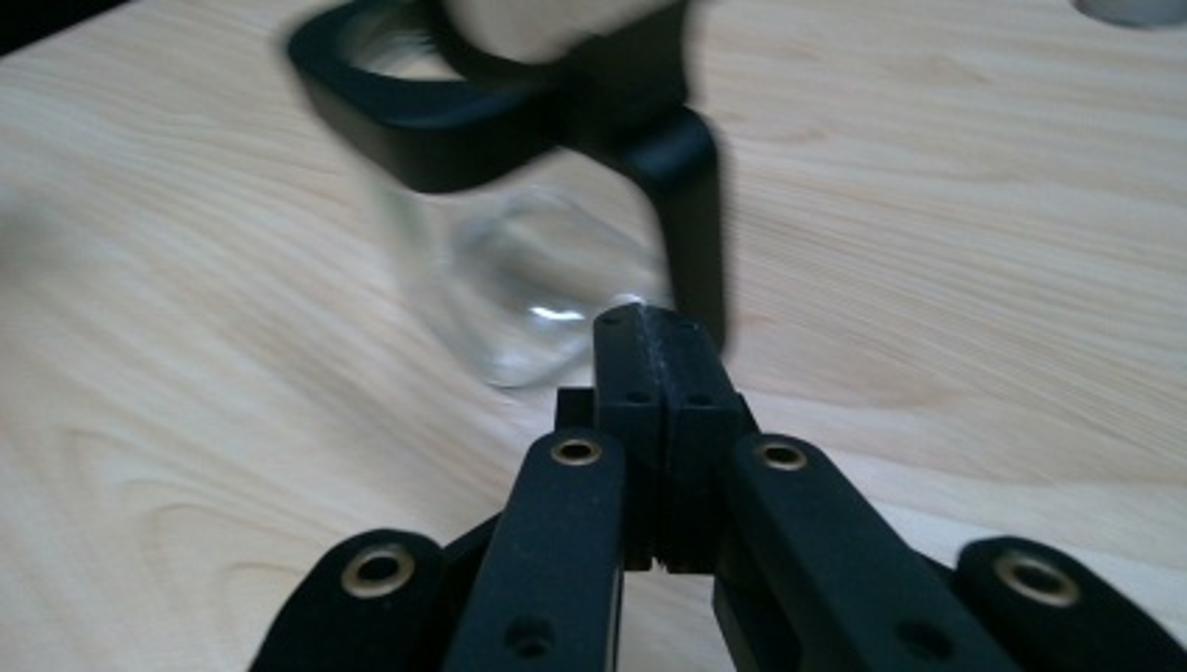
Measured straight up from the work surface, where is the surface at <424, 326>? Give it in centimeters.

0.0 centimeters

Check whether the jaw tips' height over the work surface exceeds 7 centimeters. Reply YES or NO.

NO

